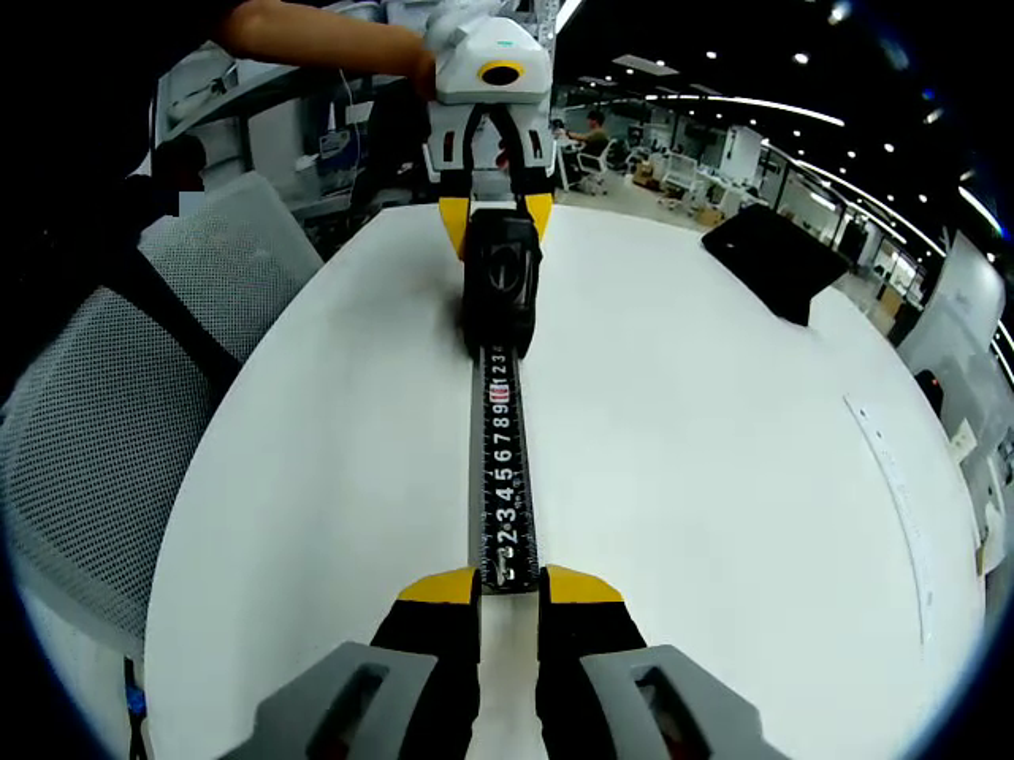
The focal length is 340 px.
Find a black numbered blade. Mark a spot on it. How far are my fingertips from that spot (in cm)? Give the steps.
Where the fingertips would meet: pixel (520, 556), depth ≈ 12.5 cm
Black numbered blade: pixel (509, 553), depth ≈ 12.6 cm
Forward = object depth − fingertip depth = 12.6 − 12.5 = 0.1 cm
Right of the fingertips ≈ -0.5 cm
Down from the fingertips ≈ -0.1 cm
Distance = √(forward² + right² + down²) = √(0.1² + (-0.5)² + (-0.1)²) = 0.5 cm
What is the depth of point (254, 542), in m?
0.122
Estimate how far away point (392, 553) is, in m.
0.132
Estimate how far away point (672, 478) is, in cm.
16.6
